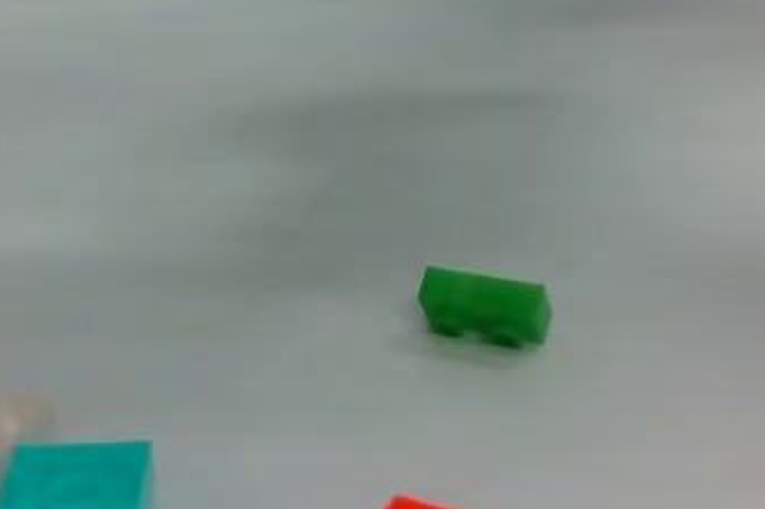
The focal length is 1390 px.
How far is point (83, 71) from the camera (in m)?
0.608
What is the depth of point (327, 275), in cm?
41.1
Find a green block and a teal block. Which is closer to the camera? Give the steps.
Green block: pixel (505, 311), depth ≈ 35.8 cm
Teal block: pixel (74, 501), depth ≈ 30.6 cm
Comparison: 30.6 < 35.8
Closer: teal block
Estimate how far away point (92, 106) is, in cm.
56.6
